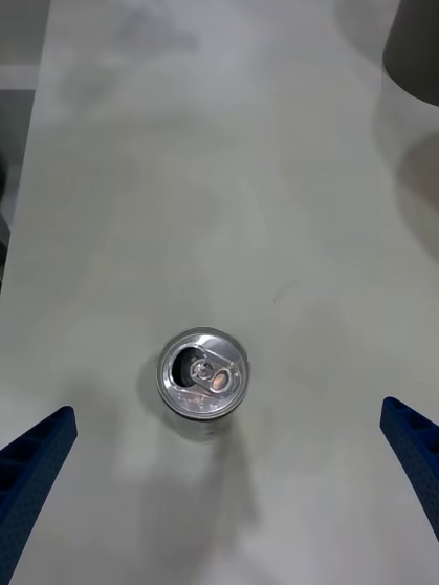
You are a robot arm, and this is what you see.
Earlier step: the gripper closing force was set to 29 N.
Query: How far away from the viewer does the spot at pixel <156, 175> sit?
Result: 41.4 centimetres
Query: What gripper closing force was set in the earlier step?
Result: 29 N
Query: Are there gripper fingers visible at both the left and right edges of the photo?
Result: Yes, on both sides.
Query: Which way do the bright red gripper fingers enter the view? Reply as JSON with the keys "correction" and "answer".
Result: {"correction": "The gripper fingers are dark blue, not bright red.", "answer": "They enter from the lower left and lower right edges."}
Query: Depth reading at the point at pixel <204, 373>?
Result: 22.4 centimetres
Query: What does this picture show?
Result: A camera looks down at a pale surface with an opened metal can on it, a dark gray object at the upper right, and blue gripper fingers at the lower edges.
